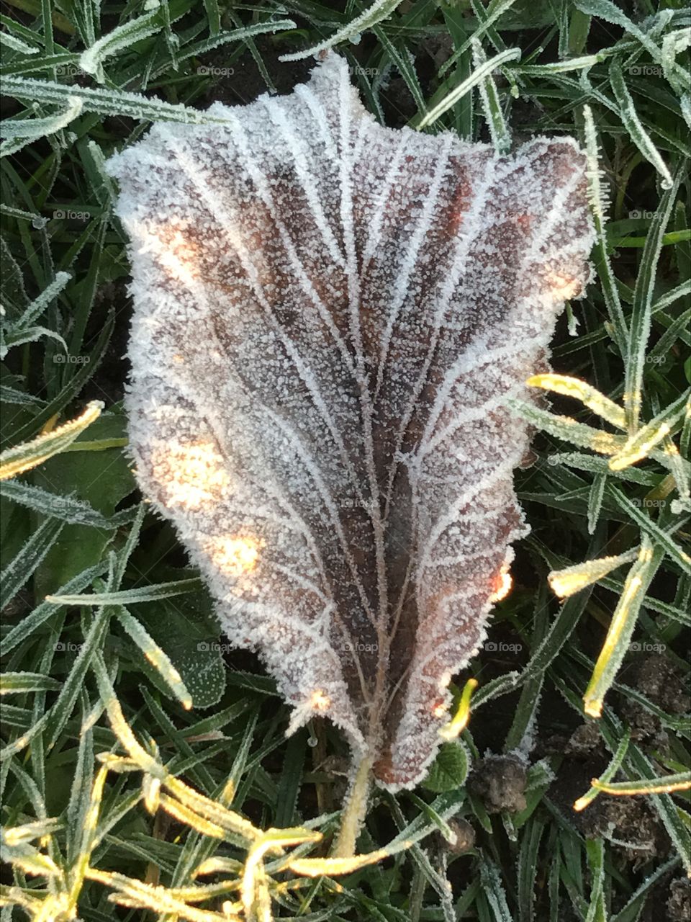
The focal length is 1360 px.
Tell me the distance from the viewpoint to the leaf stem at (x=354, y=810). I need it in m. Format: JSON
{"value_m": 0.156}

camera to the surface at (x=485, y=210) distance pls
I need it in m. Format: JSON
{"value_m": 0.147}

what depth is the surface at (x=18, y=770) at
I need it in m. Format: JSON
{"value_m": 0.160}

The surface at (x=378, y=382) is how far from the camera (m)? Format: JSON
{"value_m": 0.150}

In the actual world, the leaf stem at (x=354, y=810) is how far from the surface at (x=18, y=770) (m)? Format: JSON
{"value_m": 0.040}

